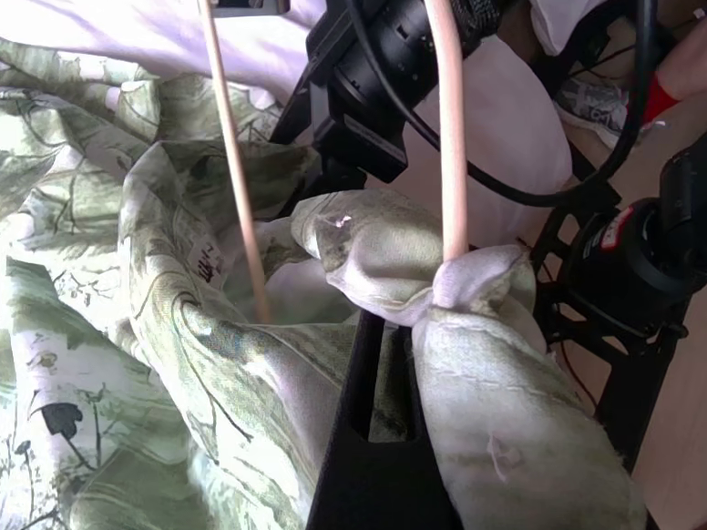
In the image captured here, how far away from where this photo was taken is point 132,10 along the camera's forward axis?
41.5cm

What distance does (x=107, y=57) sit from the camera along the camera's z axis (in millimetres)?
400

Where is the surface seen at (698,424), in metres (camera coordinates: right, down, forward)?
(0.899, 0.418, 1.466)

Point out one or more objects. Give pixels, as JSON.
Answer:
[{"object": "thin cream-coloured wire hanger", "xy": [449, 109]}]

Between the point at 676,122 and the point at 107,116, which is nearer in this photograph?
the point at 107,116

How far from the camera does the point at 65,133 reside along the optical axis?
335 mm

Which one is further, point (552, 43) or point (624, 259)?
point (552, 43)

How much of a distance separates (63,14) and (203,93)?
0.341 feet

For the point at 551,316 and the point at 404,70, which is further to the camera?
the point at 551,316

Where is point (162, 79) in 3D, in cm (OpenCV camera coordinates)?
(-12.9, -12.5, 40.8)

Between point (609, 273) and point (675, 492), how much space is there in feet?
4.04

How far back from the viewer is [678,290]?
0.41 meters

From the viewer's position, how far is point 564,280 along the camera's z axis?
50.3 cm

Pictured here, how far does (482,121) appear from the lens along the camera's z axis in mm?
556

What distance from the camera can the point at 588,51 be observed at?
1.41 metres

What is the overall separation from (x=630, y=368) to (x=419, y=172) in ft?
0.81

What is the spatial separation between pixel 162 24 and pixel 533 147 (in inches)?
14.11

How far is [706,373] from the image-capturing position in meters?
1.52
